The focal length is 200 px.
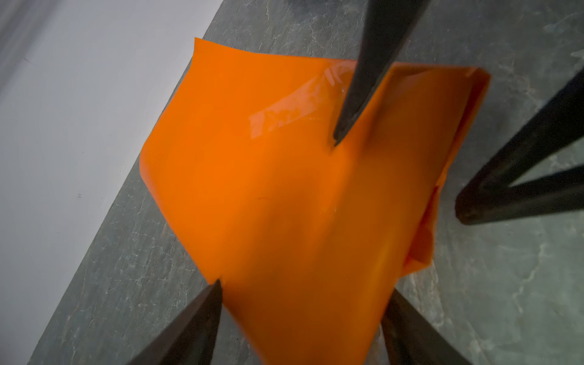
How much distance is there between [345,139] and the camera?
0.096 metres

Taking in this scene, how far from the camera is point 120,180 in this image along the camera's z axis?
391 mm

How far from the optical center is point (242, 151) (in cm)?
13.2

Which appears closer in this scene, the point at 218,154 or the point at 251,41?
the point at 218,154

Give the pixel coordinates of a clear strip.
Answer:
(293, 107)

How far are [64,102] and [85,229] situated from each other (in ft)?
0.669

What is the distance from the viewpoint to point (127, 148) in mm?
391

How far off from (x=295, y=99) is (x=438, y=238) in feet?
0.387

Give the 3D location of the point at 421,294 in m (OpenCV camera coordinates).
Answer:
(0.074, 0.064, 0.122)

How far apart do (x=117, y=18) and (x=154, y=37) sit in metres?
0.053

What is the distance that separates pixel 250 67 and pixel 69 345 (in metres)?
0.439

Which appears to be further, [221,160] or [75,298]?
[75,298]

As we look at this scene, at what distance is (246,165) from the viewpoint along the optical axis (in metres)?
0.127

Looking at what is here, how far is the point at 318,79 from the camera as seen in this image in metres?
0.119

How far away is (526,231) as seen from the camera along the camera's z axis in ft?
0.357

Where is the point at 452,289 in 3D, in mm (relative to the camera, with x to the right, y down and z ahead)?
(88, 58, 116)

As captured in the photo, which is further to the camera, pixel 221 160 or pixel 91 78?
pixel 91 78

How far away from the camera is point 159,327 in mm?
218
